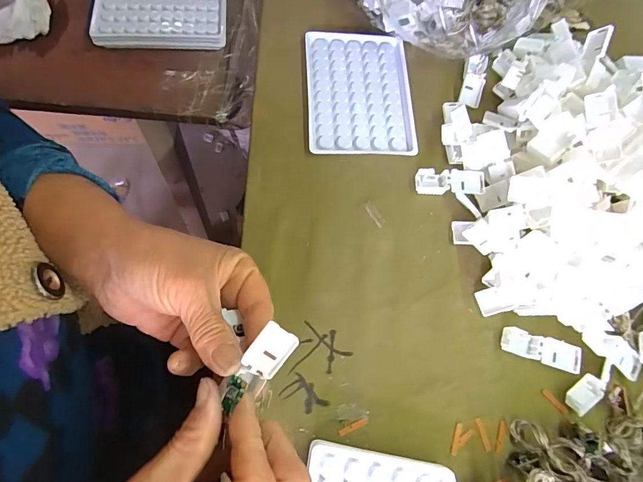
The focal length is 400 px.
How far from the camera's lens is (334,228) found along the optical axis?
0.327 m

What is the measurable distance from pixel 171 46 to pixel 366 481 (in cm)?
41.5

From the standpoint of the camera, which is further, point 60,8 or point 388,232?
point 60,8

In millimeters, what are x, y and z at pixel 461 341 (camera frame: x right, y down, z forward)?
(105, 76, 313)

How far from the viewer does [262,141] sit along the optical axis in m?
0.338

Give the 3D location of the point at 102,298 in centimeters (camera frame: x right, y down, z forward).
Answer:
(-13.1, 3.5, 23.8)

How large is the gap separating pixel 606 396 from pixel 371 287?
187mm

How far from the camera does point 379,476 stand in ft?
0.876

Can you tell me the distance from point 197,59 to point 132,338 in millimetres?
286

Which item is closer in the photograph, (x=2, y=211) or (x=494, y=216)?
(x=2, y=211)

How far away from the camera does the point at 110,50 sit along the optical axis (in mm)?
394

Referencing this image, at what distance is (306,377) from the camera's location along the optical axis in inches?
11.46

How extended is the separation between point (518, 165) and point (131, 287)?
1.016 ft

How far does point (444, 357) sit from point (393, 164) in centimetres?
16.0

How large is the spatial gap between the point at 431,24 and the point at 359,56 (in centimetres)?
7.0

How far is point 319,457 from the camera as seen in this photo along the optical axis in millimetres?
264

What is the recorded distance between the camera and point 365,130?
0.355 m

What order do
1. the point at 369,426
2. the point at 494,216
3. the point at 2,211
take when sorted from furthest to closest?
1. the point at 494,216
2. the point at 369,426
3. the point at 2,211

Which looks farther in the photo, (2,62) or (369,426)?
(2,62)

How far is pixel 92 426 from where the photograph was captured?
299 mm

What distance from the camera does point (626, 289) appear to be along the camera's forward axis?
319 mm

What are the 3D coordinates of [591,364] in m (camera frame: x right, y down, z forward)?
(0.199, 0.091, 0.312)

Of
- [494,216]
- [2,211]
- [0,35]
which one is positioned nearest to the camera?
[2,211]
